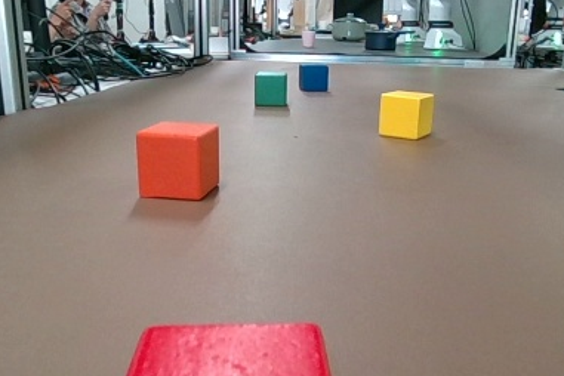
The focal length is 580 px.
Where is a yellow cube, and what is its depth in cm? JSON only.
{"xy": [404, 111], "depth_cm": 67.1}
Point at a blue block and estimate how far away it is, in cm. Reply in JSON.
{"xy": [313, 74], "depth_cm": 113.2}
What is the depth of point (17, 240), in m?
0.341
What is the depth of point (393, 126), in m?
0.683
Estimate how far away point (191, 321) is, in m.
0.251
